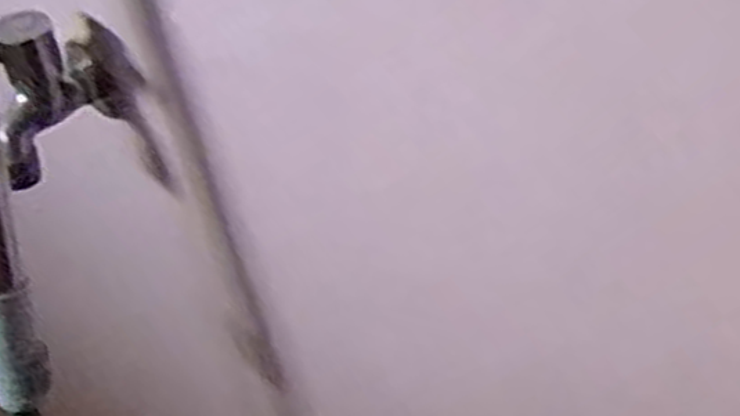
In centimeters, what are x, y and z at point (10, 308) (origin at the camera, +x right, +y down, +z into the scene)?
(-18.1, 5.1, 55.0)

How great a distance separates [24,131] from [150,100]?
6.8 centimetres

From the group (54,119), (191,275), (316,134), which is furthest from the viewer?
(191,275)

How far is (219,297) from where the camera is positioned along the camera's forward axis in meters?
0.640

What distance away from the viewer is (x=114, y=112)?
0.582 m

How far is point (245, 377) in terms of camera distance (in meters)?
0.672

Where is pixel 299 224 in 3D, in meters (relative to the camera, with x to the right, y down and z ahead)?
(-0.035, 0.008, 0.542)

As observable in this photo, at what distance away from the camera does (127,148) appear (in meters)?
0.590

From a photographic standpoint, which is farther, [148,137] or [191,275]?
[191,275]

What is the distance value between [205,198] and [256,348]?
10.4 centimetres

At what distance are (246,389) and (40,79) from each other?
0.237 meters

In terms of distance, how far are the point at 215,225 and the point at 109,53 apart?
0.364ft

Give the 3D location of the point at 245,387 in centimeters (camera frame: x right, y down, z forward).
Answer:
(-7.8, 11.2, 67.7)

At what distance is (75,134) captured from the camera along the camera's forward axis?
1.893 feet

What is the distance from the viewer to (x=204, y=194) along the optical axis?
1.953 ft

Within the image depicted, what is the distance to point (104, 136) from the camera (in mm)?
584

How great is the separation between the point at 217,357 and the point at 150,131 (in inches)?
6.49

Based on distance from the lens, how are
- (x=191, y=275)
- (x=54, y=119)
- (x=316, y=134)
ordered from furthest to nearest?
(x=191, y=275), (x=54, y=119), (x=316, y=134)

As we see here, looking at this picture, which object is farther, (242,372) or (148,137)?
(242,372)

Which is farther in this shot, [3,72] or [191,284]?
[191,284]

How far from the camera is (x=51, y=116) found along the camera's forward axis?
56.5 cm

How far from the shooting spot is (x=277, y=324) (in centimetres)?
58.3

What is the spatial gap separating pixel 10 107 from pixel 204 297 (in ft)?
0.526
